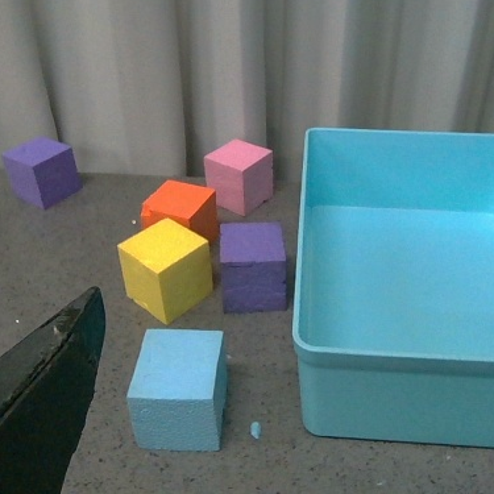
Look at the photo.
Is the purple block @ (256, 265) leftwards compared to the claw?
yep
Is the smooth blue block @ (178, 387) leftwards compared to the claw?
yep
Is the yellow block @ (165, 266) leftwards compared to the claw?
yep
Figure out if the end effector must move up or down in its own image frame to point at the smooth blue block @ (178, 387).
In the wrist camera frame, the gripper points at the smooth blue block @ (178, 387) by going down.
How far away along the pointing direction is the smooth blue block @ (178, 387) from the gripper fingertips? No need to be exact.
Along the gripper's pointing direction, the smooth blue block @ (178, 387) lies ahead of the fingertips by 16 cm.
How far ahead, along the approach direction, is the yellow block @ (165, 266) from the gripper fingers? No need to be exact.
Along the gripper's pointing direction, the yellow block @ (165, 266) lies ahead of the fingertips by 28 cm.
